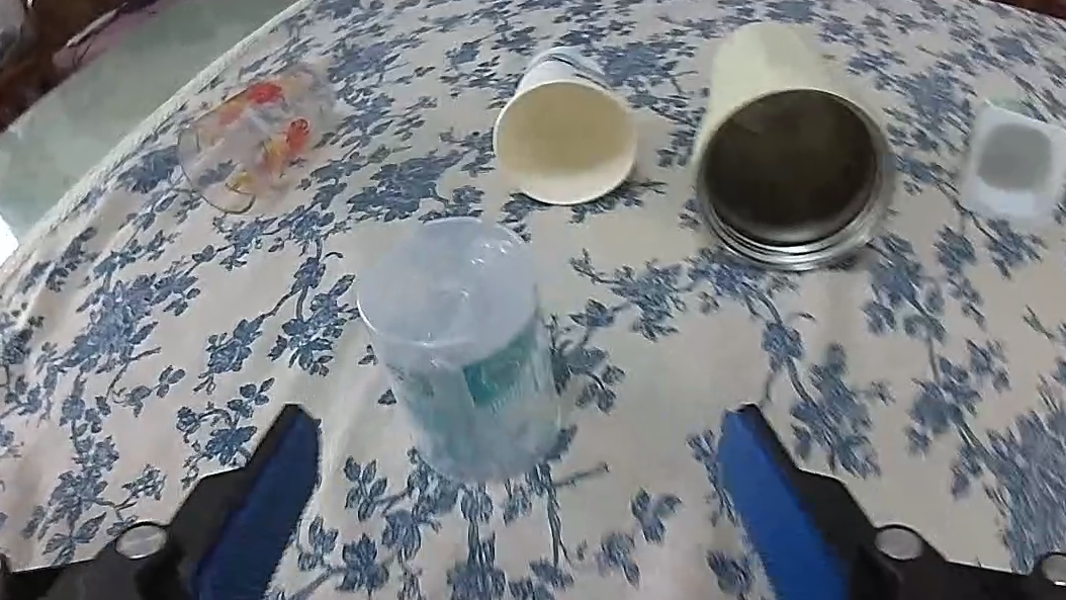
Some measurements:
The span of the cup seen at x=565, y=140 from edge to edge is 7.1cm.
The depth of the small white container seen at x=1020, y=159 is 25.7cm.
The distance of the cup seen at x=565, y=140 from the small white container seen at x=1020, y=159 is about 25.7cm.
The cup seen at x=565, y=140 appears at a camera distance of 31.4cm.
